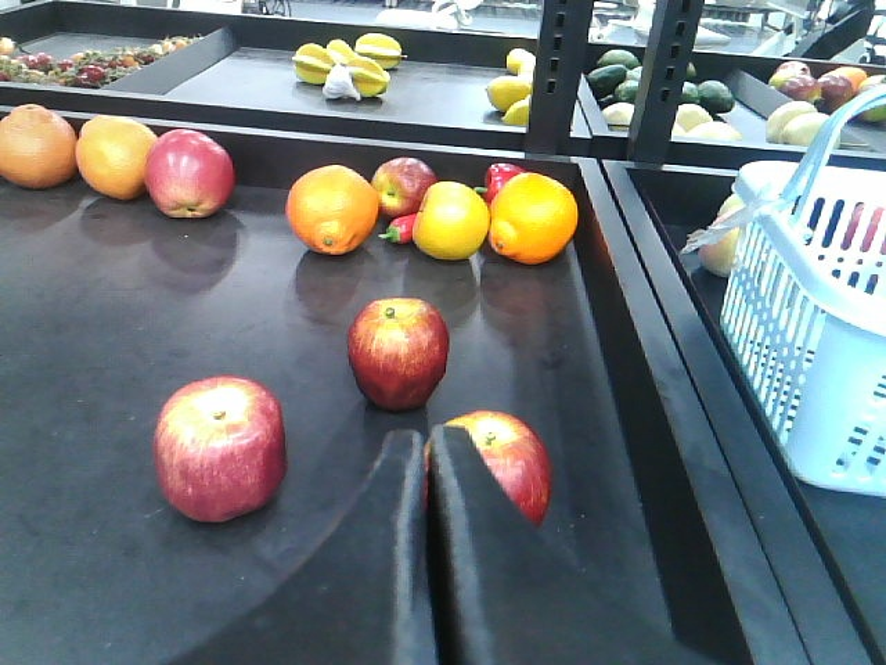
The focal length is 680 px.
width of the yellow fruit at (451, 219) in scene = 7.4 cm
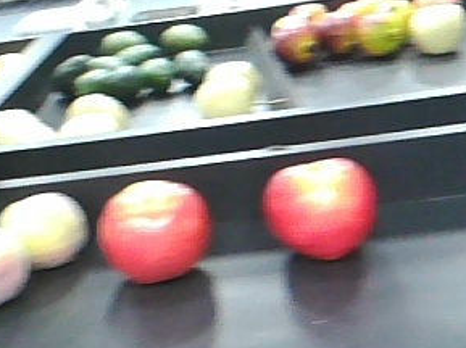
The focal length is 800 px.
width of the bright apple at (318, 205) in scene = 10.4 cm
